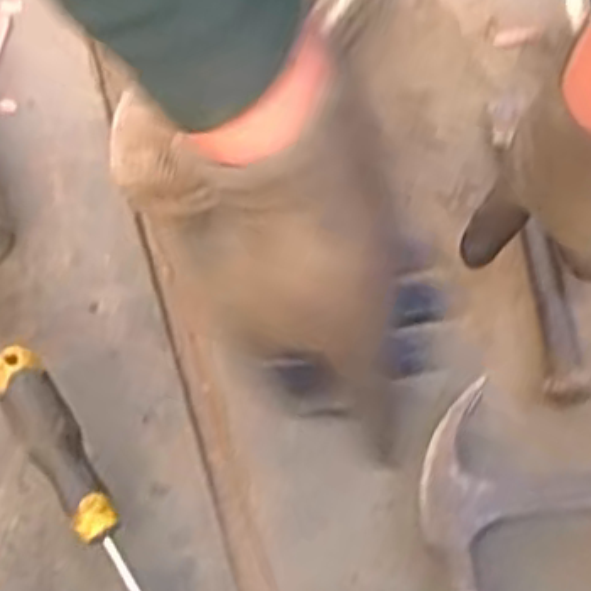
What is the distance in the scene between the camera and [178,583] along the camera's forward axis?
552 millimetres

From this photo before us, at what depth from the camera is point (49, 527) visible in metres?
0.571

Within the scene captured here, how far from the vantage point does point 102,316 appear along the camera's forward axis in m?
0.628

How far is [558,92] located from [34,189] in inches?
14.56

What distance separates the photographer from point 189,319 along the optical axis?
0.618 meters

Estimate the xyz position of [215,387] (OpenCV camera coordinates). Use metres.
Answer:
(-0.048, 0.054, 0.597)

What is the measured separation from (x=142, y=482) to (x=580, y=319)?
0.276 m

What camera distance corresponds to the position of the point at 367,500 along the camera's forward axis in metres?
0.557

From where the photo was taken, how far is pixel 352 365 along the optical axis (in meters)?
0.398

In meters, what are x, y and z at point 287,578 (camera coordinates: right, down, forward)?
(-0.003, 0.153, 0.549)

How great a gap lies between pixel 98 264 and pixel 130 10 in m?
0.359

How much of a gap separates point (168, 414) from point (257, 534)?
0.090 meters

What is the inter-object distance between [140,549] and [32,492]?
0.073 meters

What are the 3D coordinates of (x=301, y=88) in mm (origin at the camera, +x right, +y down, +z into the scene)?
(2, -71, 331)

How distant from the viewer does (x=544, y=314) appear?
23.08 inches

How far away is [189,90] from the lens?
31.9 cm

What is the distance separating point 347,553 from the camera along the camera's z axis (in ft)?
1.798

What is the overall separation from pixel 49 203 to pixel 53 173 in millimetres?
25
